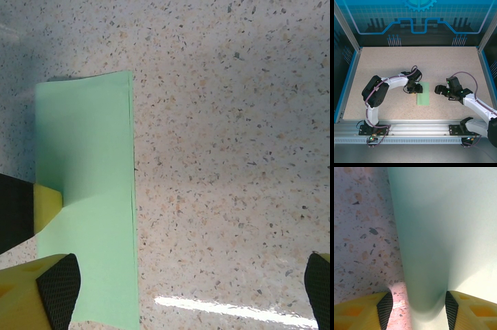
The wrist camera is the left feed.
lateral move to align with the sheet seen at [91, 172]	8.1 cm to the left
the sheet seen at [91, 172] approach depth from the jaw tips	12.7 cm
